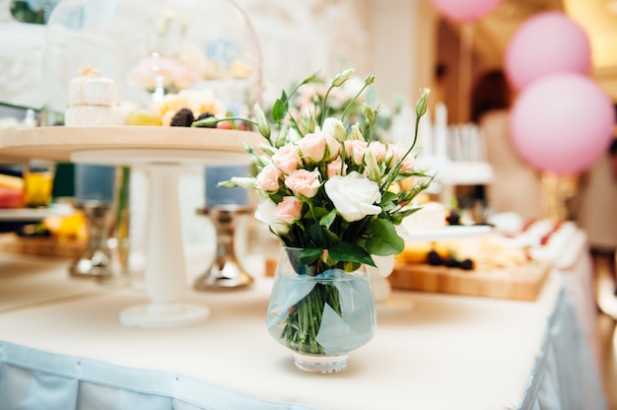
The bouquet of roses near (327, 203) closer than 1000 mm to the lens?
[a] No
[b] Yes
[b] Yes
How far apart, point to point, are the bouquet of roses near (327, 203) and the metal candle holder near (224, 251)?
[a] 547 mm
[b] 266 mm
[a] 547 mm
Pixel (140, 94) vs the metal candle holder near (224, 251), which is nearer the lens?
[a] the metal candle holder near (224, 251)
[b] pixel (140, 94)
[b] pixel (140, 94)
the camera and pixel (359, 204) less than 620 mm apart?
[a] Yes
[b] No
[b] No
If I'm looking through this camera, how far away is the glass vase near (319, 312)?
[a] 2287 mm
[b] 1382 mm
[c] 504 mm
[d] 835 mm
[d] 835 mm
